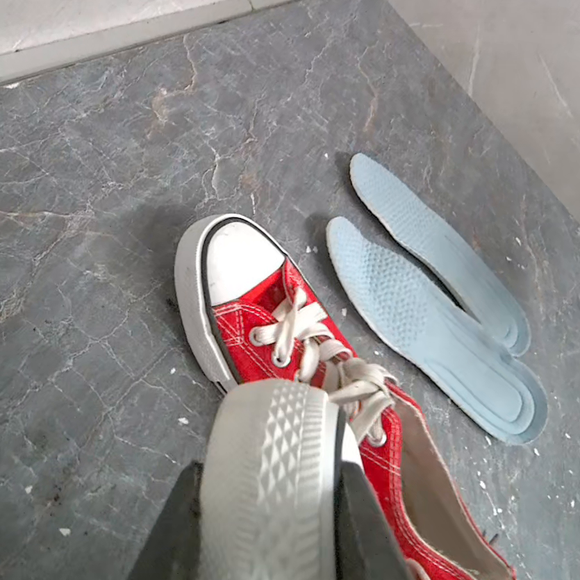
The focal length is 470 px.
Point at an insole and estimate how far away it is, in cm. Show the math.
Pixel: (408, 219)
Edge pixels: (351, 160), (528, 339)
Size in pixels = sqrt((528 - 351)^2 + (339 - 160)^2) = 252 px
Actual size: about 24.3 cm
Depth = focal length * actual size / size in pixels = 470 * 24.3 / 252 = 45.3 cm
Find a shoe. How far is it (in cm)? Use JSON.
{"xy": [260, 331], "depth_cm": 25.6}
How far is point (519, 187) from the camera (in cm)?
64.3
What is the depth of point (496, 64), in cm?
72.5
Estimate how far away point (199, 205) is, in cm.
34.0
